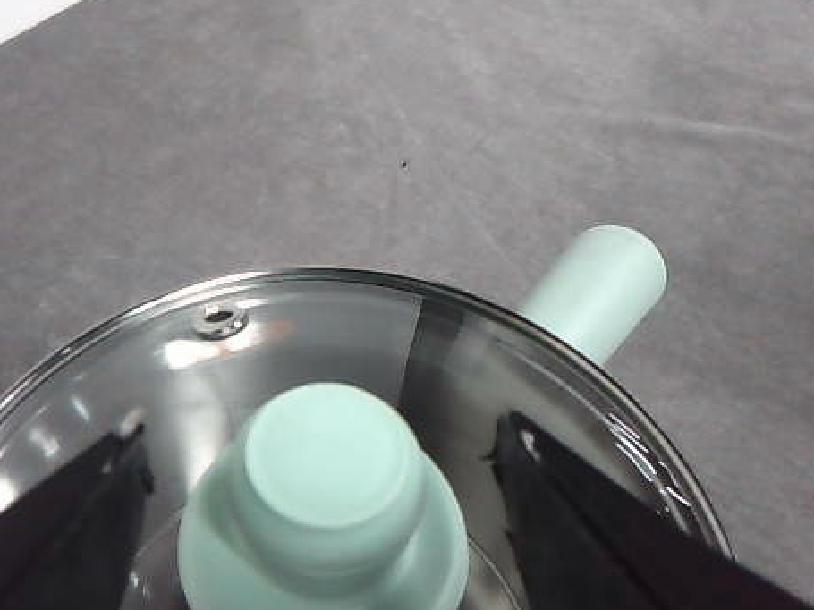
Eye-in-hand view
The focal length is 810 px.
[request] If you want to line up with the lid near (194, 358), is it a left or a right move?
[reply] Pretty sure it's left.
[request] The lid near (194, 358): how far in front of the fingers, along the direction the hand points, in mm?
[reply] 77 mm.
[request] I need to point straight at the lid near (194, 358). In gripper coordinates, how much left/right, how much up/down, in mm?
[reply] It's 34 mm left and 27 mm down.
